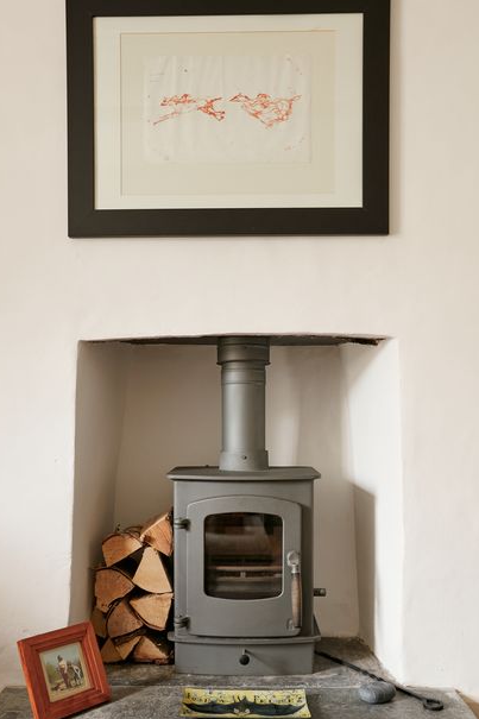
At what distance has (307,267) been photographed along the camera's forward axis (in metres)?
2.21

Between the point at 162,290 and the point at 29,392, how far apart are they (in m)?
0.51

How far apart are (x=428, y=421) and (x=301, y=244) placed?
650 millimetres

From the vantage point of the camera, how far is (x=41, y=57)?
2.23 metres

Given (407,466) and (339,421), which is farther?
(339,421)

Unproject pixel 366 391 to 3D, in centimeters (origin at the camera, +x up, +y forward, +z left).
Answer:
(-11, 247, -43)

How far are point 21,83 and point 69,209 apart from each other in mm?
410

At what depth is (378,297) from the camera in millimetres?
2209

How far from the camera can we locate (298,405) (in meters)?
2.70

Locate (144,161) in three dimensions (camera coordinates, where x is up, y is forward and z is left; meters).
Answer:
(0.59, 2.22, 0.28)

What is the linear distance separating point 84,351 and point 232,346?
0.46 metres

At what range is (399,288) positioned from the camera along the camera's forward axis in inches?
87.0

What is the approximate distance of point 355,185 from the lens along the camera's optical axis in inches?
86.7

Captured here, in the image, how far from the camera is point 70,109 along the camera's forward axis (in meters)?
2.21

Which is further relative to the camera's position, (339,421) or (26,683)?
(339,421)

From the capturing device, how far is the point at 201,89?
7.28 feet

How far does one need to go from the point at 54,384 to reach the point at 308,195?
0.95 meters

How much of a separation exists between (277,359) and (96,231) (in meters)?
0.85

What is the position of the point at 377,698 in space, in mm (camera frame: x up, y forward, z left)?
(-936, 2009, -381)

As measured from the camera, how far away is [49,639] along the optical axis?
2033 mm

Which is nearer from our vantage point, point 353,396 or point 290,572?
point 290,572
